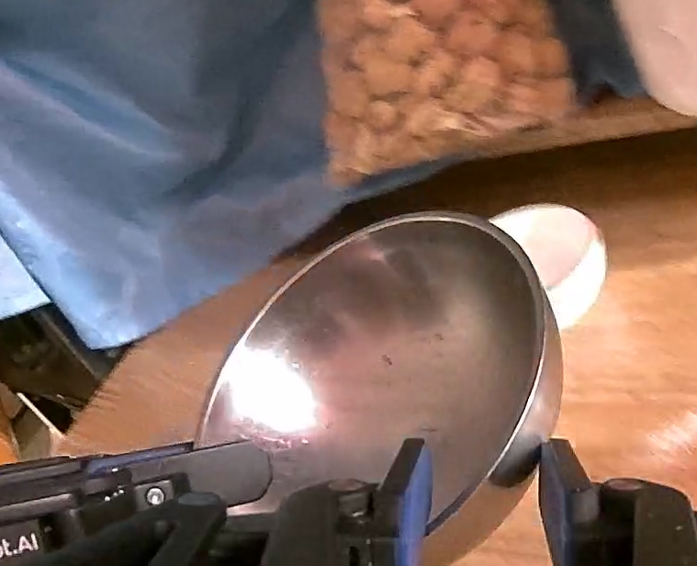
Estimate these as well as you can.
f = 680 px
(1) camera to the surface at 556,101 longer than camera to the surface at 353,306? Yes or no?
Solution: Yes.
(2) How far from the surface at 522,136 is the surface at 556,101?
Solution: Just about 3.8 cm.
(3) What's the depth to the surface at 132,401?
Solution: 52.9 cm from the camera.
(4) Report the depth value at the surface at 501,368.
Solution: The depth is 16.9 cm.
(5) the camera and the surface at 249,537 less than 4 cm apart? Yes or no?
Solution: No.
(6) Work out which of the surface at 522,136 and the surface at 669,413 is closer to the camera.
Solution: The nearer one is the surface at 669,413.
